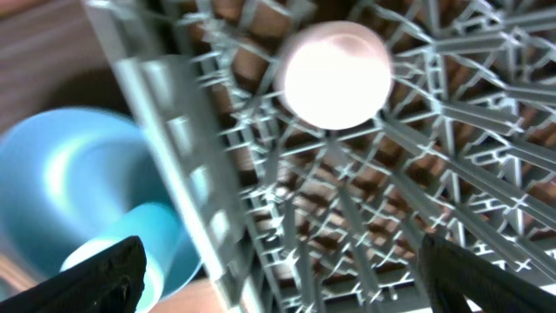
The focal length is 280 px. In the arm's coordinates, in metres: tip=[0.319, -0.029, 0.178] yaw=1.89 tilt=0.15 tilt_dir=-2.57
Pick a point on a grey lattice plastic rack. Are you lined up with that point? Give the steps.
Grey lattice plastic rack: pixel (446, 173)
Spot straight below the gripper: (283, 140)
Gap right in the image ≈ 0.153 m
Gap up in the image ≈ -0.030 m
Image right, in the arm's axes = (cos(yaw), sin(yaw)) = (cos(1.89), sin(1.89)) = (-0.314, 0.949)
Image up, in the arm's axes = (-sin(yaw), cos(yaw)) = (-0.949, -0.314)
Move = gap right × image right + gap up × image up = 0.153 × (-0.314, 0.949) + (-0.030) × (-0.949, -0.314) = (-0.020, 0.155) m
New position = tip + move = (0.319, -0.029) + (-0.020, 0.155) = (0.299, 0.126) m
Distance to move = √((-0.020)² + 0.155²) = 0.156 m
Lined up (within 0.02 m)? 0.156 ≥ 0.02, so no
